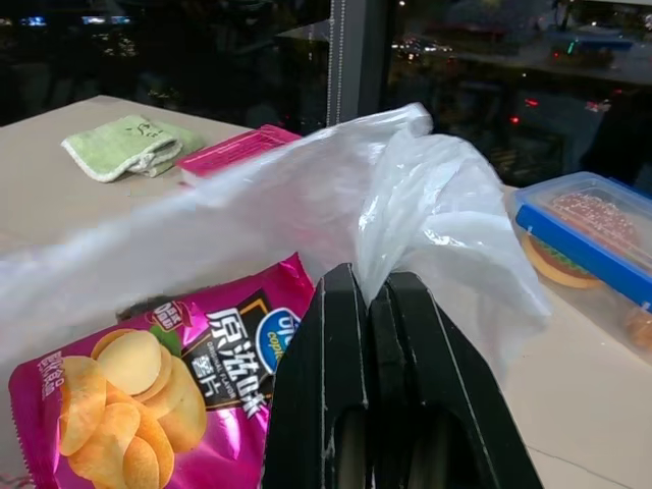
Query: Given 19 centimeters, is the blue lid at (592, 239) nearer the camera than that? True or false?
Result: false
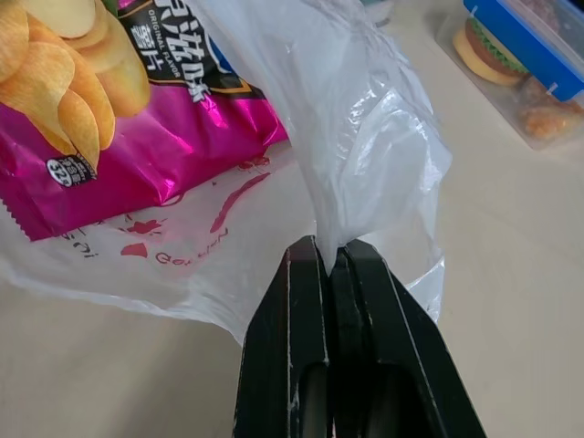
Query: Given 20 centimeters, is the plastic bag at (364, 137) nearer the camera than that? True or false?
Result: true
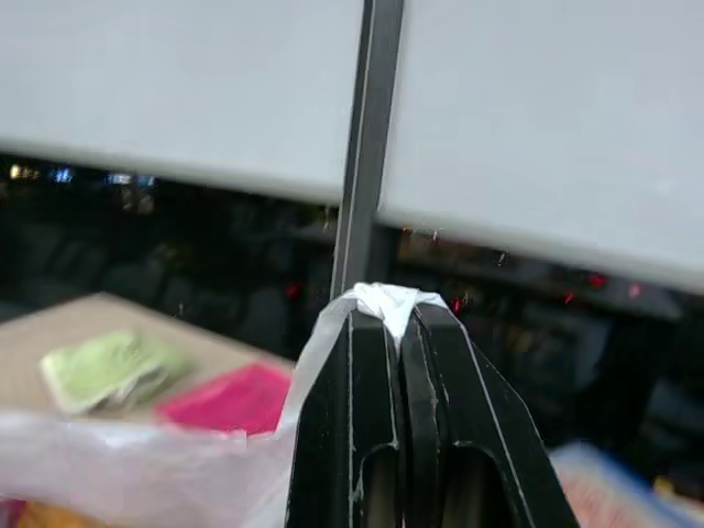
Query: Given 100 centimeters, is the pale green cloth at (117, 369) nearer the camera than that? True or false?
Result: true
